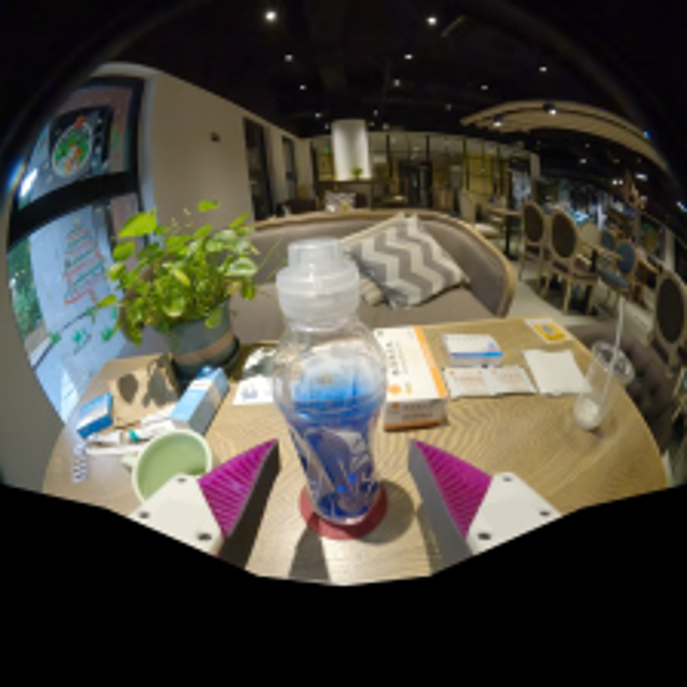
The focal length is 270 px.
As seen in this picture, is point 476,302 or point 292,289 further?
point 476,302

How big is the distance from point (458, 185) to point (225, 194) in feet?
16.908

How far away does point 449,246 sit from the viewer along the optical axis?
1.182 metres

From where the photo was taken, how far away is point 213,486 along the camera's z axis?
9.0cm

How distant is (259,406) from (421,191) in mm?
6245

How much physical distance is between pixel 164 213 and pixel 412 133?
18.209 feet

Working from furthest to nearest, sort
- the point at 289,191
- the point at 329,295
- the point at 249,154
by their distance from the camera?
1. the point at 289,191
2. the point at 249,154
3. the point at 329,295

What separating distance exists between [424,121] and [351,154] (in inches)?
77.86

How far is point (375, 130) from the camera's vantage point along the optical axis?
4.366 meters

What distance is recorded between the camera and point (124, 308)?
317mm

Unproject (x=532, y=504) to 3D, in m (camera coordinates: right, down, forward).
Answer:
(0.069, 0.060, 0.065)

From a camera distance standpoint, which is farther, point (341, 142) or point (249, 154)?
point (341, 142)

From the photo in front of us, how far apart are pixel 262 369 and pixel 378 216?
1162 millimetres

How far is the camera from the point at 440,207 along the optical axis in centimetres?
525.9

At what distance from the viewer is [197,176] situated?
1.689 m

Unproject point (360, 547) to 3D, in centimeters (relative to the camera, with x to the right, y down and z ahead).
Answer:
(1.4, 19.2, 19.4)

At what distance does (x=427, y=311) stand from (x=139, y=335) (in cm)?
95.9

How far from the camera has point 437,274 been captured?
1.099m

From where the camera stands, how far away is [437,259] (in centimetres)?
111.3

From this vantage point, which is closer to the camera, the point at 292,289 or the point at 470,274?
the point at 292,289

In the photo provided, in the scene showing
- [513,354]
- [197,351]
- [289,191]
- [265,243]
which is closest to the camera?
[197,351]

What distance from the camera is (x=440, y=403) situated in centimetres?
29.2

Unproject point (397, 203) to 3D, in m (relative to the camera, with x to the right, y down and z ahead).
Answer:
(1.046, -2.782, 4.827)
